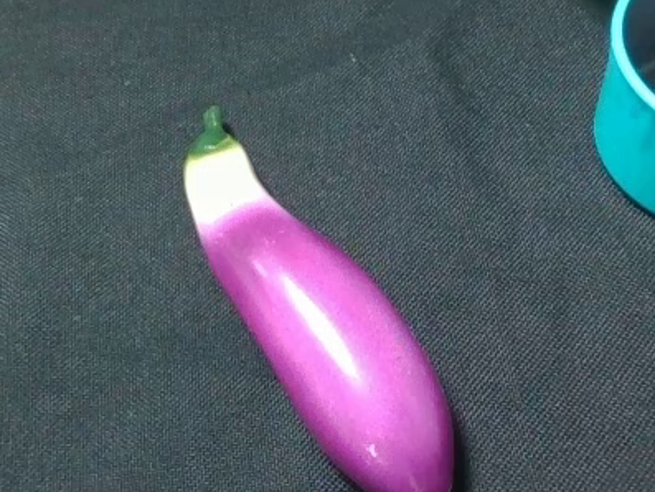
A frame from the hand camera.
The depth of point 611,123 is 411 millimeters.
The depth of point 10,345 is 408 millimeters.
The depth of point 421,392 is 361 millimeters.
The depth of point 490,83 is 471 millimeters.
